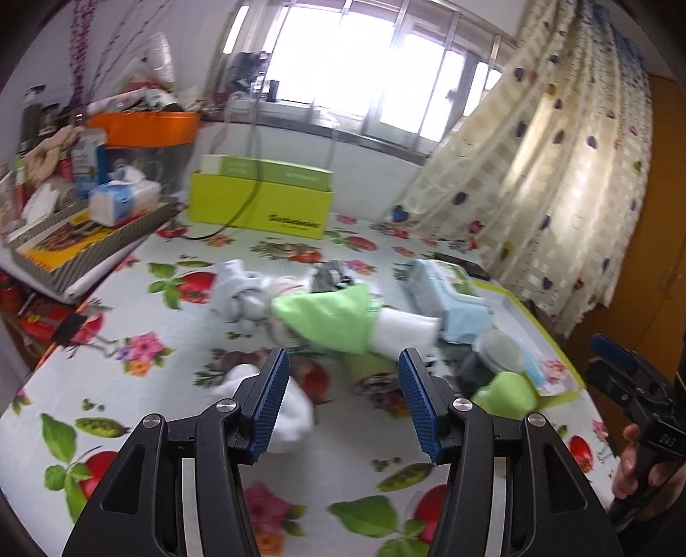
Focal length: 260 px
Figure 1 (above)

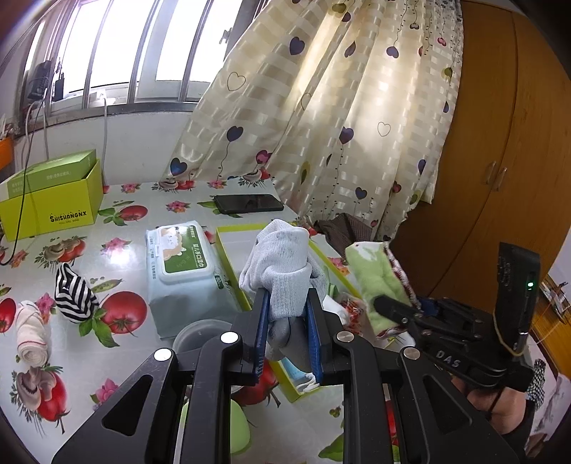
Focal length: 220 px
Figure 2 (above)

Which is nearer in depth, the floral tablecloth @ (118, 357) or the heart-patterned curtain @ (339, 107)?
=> The floral tablecloth
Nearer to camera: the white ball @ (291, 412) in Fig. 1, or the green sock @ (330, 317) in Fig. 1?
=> The white ball
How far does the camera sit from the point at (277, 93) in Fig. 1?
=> 533 millimeters
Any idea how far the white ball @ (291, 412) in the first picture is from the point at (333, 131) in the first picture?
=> 624 millimeters
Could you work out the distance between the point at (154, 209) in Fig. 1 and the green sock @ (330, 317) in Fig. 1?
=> 439 millimeters
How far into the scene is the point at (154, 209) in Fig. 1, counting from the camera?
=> 407 millimeters
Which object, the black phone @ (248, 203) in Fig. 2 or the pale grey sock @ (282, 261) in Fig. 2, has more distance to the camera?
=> The black phone
